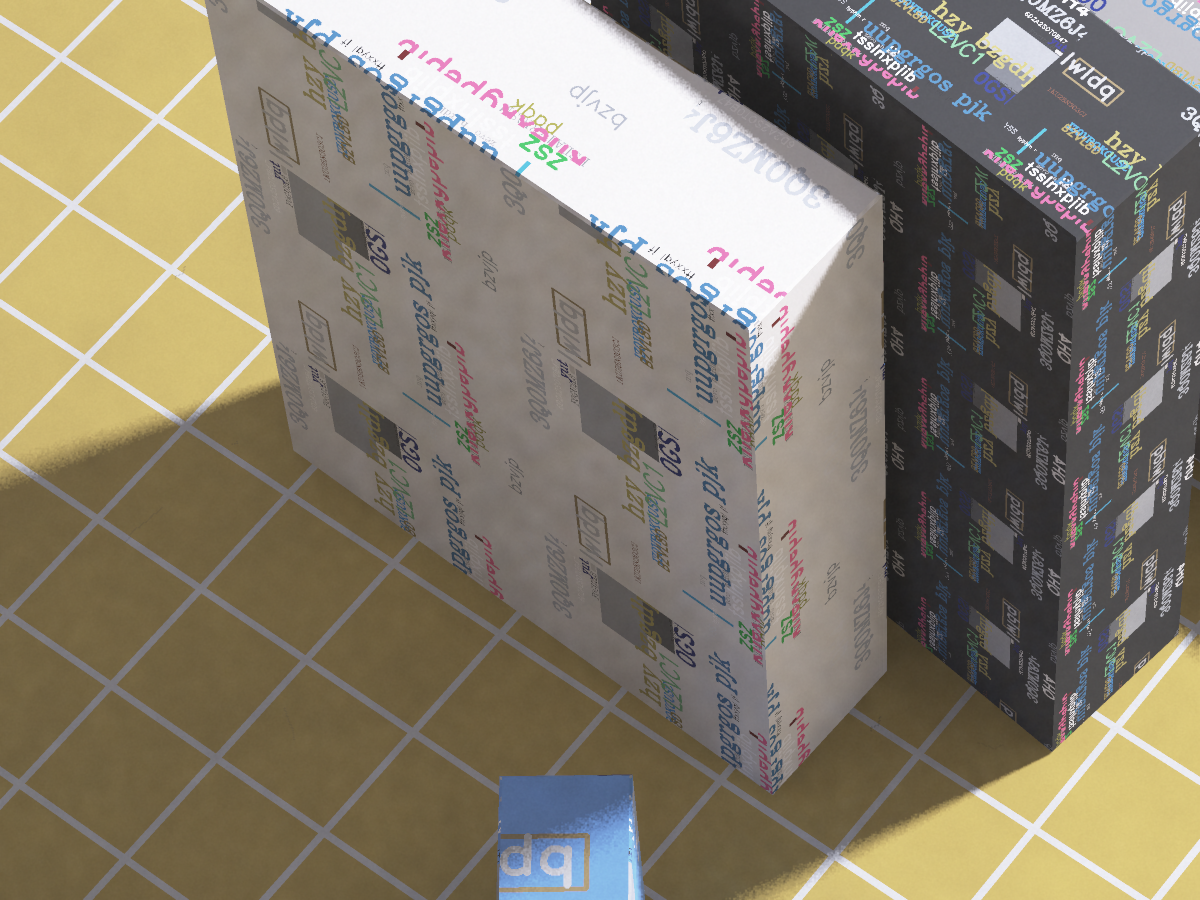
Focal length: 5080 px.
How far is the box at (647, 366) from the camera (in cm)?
148.4
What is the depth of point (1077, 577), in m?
1.457
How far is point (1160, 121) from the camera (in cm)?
132.0
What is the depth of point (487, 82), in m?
1.362
